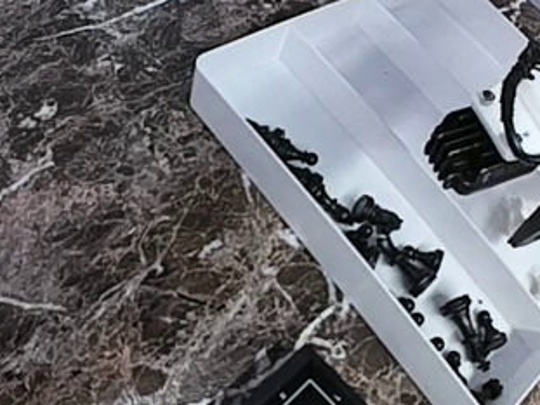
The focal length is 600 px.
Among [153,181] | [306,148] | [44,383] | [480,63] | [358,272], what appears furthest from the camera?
[480,63]

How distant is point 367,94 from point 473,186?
0.16 m

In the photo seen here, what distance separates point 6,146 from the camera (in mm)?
323

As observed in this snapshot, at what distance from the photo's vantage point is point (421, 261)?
0.34 metres

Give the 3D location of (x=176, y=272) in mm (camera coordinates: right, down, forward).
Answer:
(-50, 37, 313)

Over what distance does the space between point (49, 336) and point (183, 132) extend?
14.6 cm

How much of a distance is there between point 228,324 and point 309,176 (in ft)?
0.32

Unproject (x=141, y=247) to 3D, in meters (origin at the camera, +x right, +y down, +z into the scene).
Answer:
(-0.069, 0.024, 0.315)

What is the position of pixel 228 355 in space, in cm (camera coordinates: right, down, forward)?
(-2.1, 7.8, 29.8)

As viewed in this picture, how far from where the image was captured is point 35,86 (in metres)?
0.35

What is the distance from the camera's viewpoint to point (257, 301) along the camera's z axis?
0.32m

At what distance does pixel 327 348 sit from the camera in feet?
1.02

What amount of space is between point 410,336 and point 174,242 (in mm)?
135

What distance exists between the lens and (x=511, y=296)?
335mm

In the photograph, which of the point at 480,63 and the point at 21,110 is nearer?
the point at 21,110

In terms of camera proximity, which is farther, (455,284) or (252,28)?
(252,28)

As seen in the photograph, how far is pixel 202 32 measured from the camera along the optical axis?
0.40 meters

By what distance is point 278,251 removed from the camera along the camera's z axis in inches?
13.16

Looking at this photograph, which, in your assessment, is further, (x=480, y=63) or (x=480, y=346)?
(x=480, y=63)

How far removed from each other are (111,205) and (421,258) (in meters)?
0.18

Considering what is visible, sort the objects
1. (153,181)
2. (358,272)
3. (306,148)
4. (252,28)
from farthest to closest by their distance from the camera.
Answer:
(252,28)
(306,148)
(153,181)
(358,272)

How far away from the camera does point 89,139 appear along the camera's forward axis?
339 millimetres

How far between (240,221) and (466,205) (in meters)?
0.15
